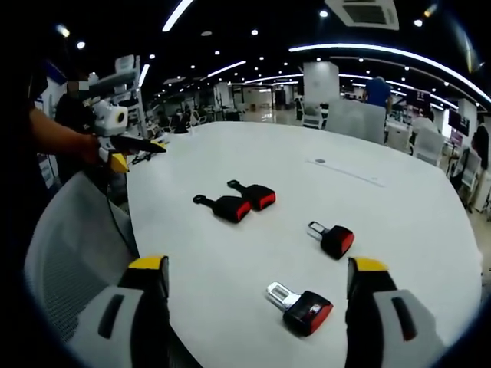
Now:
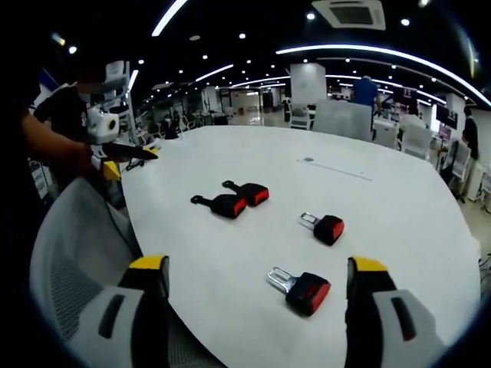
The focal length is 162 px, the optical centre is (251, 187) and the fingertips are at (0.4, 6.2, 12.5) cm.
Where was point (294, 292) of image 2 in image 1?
[294, 311]
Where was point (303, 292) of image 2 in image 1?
[303, 312]
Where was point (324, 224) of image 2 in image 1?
[333, 235]
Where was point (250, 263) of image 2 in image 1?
[250, 274]
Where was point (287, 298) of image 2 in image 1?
[285, 317]
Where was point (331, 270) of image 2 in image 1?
[335, 287]
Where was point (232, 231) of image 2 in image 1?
[234, 237]
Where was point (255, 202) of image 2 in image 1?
[260, 206]
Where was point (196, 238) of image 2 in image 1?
[195, 241]
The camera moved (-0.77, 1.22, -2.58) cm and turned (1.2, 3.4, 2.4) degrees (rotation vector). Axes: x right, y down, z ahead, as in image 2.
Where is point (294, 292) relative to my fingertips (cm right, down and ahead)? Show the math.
Match in image 1: (294, 311)
Lens distortion: too large to triangulate
Depth ≈ 16.4 cm
Right of the camera ≈ 5.3 cm
Down from the camera ≈ 12.9 cm
Offset = (right, down, depth) - fingertips = (5.3, 12.9, 16.4) - (0.4, 6.2, 12.5) = (4.9, 6.7, 3.9) cm
Would the fingertips close on that exact spot? no
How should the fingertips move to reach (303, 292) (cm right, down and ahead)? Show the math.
Match in image 1: (303, 312)
Lens distortion: too large to triangulate
Depth ≈ 16.0 cm
Right of the camera ≈ 6.3 cm
Down from the camera ≈ 12.8 cm
Offset = (right, down, depth) - fingertips = (6.3, 12.8, 16.0) - (0.4, 6.2, 12.5) = (5.9, 6.6, 3.5) cm
Would the fingertips close on that exact spot? no
